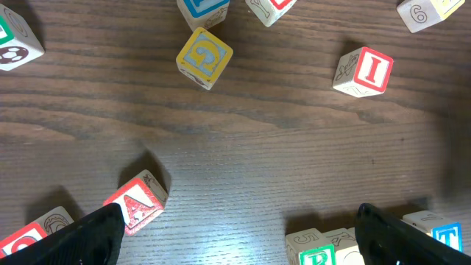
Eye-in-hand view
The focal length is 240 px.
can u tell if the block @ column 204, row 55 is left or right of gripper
left
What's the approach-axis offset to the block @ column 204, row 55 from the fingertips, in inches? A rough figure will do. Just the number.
4
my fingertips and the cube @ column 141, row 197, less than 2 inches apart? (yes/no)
no
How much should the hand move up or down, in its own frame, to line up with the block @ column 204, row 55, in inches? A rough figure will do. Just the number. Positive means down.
-2
